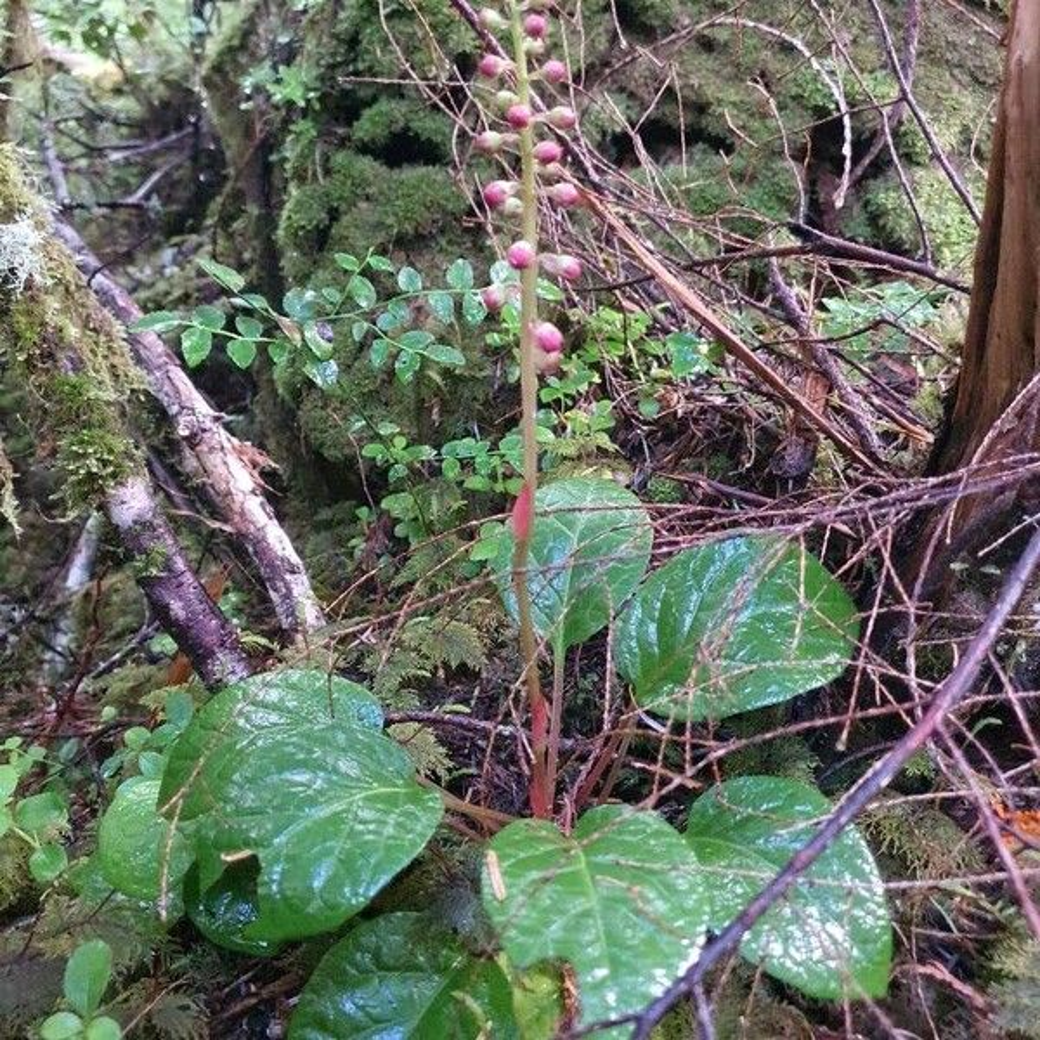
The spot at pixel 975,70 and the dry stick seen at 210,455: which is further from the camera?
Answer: spot at pixel 975,70
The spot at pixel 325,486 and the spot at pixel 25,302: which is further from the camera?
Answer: spot at pixel 325,486
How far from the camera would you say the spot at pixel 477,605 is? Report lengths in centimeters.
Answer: 52.8
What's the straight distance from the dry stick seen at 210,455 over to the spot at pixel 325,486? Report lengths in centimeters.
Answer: 10.1
